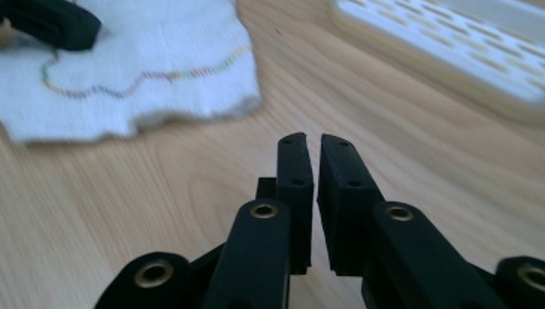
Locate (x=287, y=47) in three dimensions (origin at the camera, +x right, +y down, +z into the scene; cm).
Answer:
(1.0, -7.0, 20.9)

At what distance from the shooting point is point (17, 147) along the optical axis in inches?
6.63

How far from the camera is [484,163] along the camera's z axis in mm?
146

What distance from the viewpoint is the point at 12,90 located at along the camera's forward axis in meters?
0.17

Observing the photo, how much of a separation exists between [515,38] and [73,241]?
0.824ft

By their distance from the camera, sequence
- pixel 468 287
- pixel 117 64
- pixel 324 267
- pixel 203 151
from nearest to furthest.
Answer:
pixel 468 287, pixel 324 267, pixel 203 151, pixel 117 64

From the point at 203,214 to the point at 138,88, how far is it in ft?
0.27

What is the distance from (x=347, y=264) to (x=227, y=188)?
0.08 m

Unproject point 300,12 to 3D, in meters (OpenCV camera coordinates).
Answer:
(0.021, -0.103, 0.233)

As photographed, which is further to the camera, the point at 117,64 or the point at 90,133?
the point at 117,64

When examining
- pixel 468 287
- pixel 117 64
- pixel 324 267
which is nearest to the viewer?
pixel 468 287

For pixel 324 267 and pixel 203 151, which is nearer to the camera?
pixel 324 267

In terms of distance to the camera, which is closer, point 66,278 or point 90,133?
point 66,278

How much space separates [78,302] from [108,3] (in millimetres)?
204

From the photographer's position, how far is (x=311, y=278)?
12.1cm

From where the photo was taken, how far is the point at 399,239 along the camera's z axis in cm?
6.1

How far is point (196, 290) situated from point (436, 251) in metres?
0.04

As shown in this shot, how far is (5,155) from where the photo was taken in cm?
16.5

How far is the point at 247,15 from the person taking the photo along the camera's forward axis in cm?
23.4

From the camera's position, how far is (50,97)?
6.74 inches

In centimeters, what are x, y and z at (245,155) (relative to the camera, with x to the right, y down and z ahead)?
(-1.3, 0.1, 15.7)

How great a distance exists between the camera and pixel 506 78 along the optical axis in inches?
6.27

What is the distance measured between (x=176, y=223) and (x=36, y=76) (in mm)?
117
